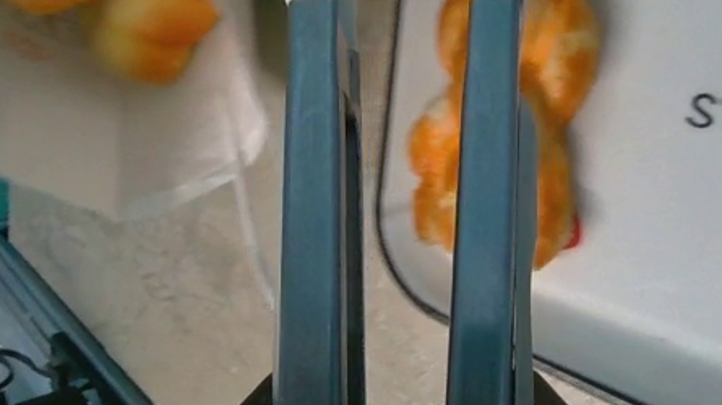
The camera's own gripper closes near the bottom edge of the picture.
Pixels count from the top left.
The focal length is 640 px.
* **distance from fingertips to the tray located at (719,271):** 152 millimeters
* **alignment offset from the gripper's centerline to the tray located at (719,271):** 103 millimeters to the right; 47 millimeters down
